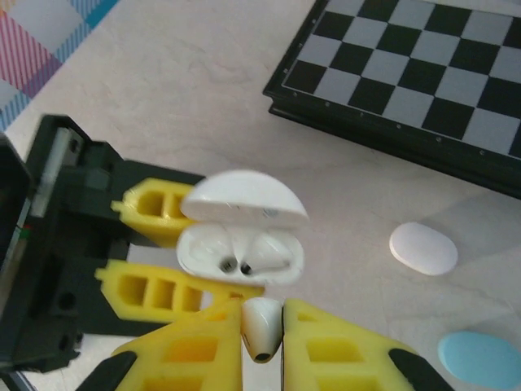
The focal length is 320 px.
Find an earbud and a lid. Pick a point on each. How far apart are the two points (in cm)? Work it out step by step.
Earbud: pixel (261, 325), depth ≈ 8.1 cm
Lid: pixel (247, 197), depth ≈ 11.2 cm
Difference across the image ≈ 3.3 cm
Depth difference = 11.2 - 8.1 = 3.1 cm
Distance = √(difference across the image² + depth difference²) = √(3.3² + 3.1²) = 4.5 cm
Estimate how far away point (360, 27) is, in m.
0.380
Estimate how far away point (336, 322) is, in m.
0.075
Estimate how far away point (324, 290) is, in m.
0.332
